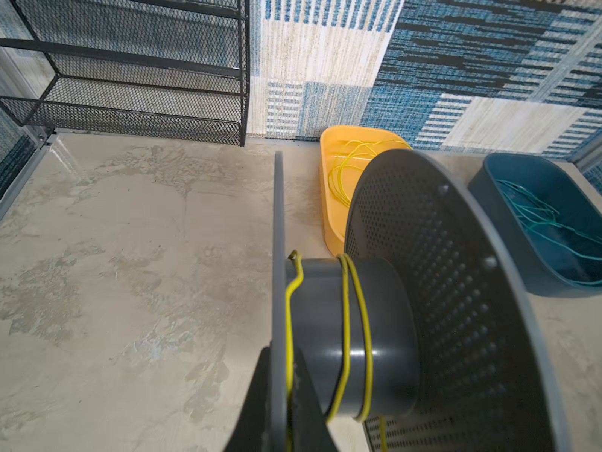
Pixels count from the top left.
Question: is the camera less than 3 in away from the spot at (398, 174)
A) Yes
B) No
Answer: B

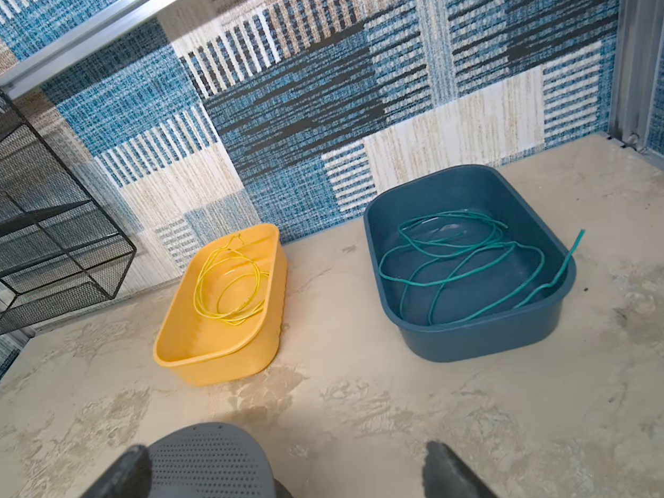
Question: is the camera less than 7 in away from the spot at (189, 408)
A) Yes
B) No
Answer: B

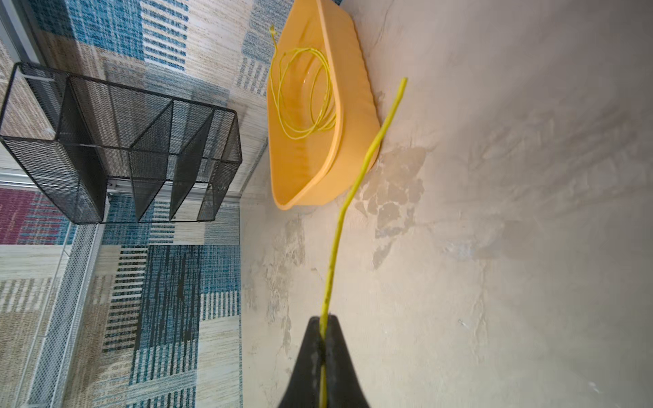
Question: is the camera less than 48 in away from the spot at (99, 121)
A) Yes
B) No
Answer: A

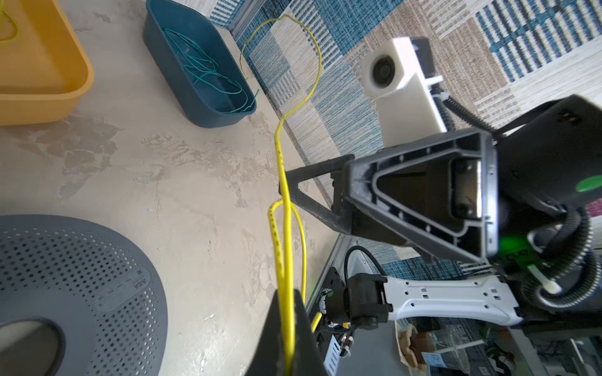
Question: is the camera less than 16 in away from the spot at (297, 122)
A) Yes
B) No
Answer: B

